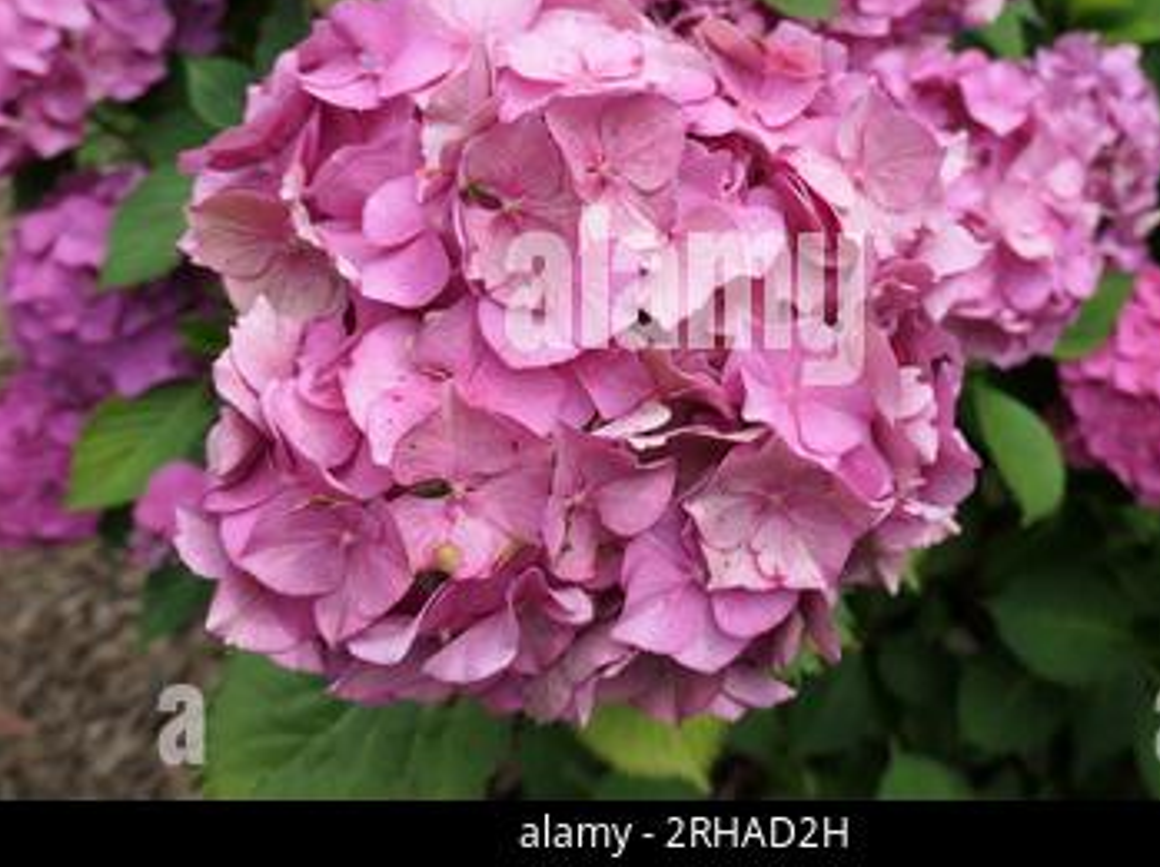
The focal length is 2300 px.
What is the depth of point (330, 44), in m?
0.513
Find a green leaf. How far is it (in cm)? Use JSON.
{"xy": [340, 742], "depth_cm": 62.6}
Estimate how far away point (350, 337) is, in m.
0.482
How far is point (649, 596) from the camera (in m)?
0.476
